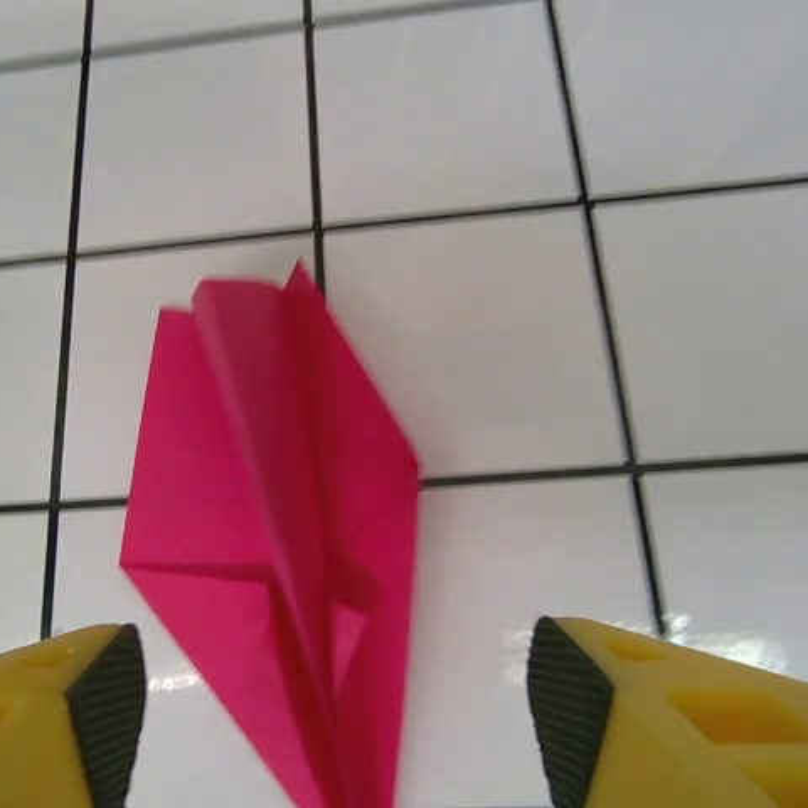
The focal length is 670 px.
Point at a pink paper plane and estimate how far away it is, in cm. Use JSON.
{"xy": [307, 674], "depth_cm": 19.3}
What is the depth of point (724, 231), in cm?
23.5
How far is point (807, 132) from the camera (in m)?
0.241
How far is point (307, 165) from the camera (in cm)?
26.3
